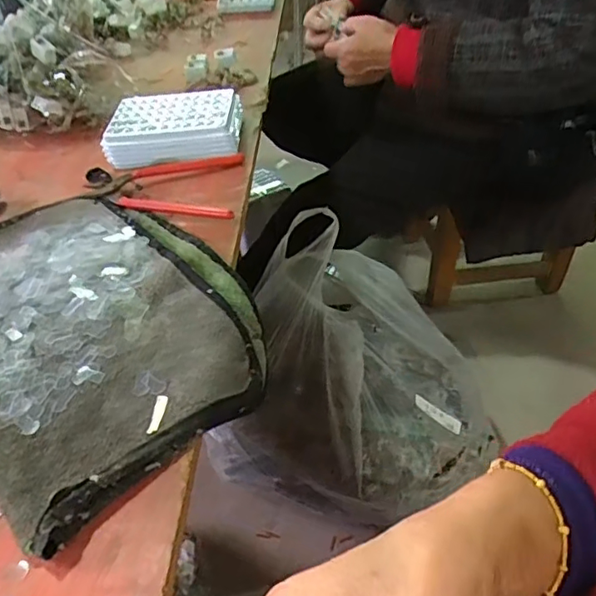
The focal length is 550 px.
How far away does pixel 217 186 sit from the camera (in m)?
0.507

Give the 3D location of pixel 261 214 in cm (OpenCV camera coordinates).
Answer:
(-7.9, -18.2, 119.8)

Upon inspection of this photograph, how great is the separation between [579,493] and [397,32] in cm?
62.3

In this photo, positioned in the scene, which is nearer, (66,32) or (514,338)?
(66,32)

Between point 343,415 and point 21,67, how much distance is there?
0.528m

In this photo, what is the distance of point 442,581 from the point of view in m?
0.182

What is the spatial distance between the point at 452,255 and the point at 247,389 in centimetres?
77.6

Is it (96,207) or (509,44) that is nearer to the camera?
(96,207)

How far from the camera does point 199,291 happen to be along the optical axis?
0.385 metres

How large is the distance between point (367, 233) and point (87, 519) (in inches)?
28.85

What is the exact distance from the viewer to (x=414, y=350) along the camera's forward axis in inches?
30.68

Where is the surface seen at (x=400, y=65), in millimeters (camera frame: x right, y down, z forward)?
(135, -305, 721)

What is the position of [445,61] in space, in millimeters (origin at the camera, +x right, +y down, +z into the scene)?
(185, -297, 689)

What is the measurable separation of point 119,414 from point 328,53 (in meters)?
0.642

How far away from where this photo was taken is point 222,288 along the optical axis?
39.2 cm

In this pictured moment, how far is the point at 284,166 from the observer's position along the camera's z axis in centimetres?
154.6

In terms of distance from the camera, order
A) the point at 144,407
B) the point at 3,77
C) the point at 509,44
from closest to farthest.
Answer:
the point at 144,407 → the point at 3,77 → the point at 509,44

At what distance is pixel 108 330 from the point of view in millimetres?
367

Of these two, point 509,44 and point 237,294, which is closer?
point 237,294

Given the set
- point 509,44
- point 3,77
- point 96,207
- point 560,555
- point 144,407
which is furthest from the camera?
point 509,44

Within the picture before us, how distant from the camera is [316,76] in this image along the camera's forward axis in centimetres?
92.2

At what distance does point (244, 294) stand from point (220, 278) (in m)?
0.021

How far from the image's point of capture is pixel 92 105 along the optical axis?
594mm
